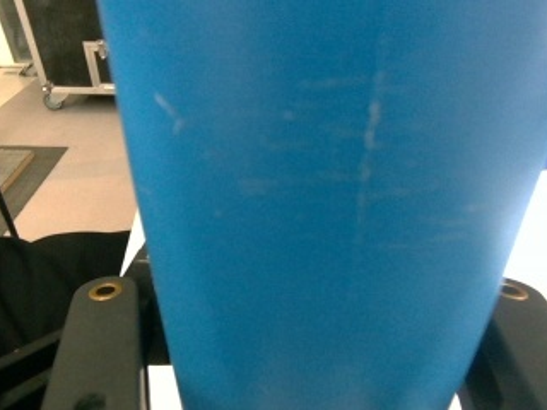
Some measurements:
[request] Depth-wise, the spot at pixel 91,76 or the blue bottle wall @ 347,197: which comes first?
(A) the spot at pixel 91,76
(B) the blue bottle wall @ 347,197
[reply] B
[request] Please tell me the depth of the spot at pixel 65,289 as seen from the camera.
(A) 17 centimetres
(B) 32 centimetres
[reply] B
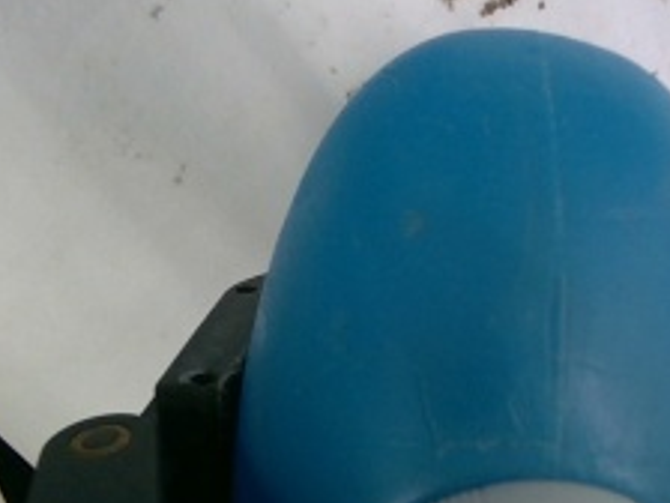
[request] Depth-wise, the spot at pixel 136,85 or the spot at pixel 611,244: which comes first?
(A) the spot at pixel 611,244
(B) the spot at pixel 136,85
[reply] A
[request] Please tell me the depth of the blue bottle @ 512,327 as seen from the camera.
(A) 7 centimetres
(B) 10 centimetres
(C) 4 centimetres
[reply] A
